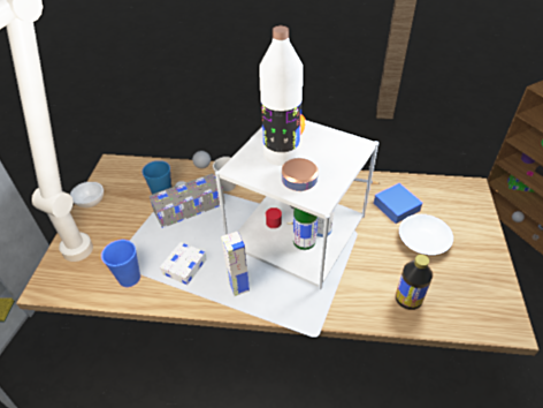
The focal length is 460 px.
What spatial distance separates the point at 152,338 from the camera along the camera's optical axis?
1968 millimetres

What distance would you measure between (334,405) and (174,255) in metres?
0.974

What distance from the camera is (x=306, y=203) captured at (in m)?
0.999

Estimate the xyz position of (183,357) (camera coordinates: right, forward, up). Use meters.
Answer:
(-0.365, 1.901, -0.637)

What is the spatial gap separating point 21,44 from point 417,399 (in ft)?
5.647

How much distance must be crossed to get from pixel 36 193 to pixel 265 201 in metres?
0.604

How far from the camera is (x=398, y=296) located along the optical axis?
3.649 ft

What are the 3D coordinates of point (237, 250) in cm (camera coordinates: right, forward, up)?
(-7.6, 103.4, -10.5)

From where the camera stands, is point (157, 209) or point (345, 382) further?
point (345, 382)

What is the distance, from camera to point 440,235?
126.5 centimetres

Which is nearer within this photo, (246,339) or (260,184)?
(260,184)

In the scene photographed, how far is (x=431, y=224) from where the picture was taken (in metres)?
1.285

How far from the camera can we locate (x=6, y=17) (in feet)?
2.840

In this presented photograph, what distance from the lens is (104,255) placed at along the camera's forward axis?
1.127m

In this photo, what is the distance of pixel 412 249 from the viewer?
1.211 meters

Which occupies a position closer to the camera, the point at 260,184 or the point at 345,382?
the point at 260,184

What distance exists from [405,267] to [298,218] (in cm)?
28.5
